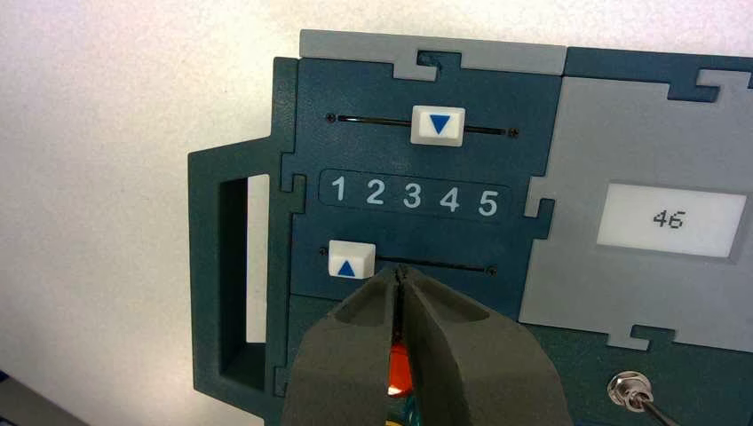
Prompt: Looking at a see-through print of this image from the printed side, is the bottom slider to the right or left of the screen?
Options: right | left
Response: left

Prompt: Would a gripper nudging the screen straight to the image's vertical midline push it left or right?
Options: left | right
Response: left

